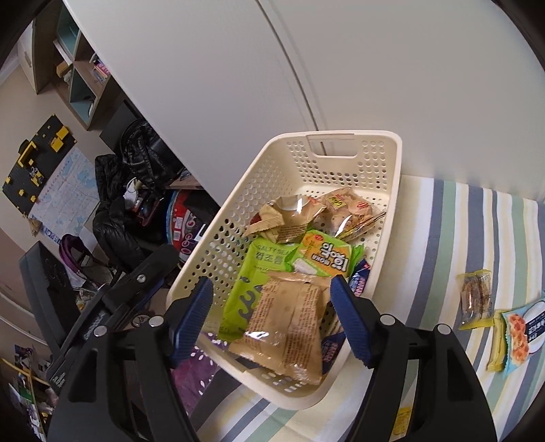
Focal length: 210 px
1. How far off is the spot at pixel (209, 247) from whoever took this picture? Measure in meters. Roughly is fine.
approximately 0.25 meters
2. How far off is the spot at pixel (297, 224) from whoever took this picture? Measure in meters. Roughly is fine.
approximately 0.25 meters
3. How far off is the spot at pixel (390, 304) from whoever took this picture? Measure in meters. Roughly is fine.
approximately 0.20 meters
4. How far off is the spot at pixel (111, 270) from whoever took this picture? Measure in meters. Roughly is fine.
approximately 1.33 meters
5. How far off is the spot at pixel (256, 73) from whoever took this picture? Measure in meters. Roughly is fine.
approximately 0.25 meters
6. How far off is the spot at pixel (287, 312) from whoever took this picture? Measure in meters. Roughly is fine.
approximately 0.17 meters
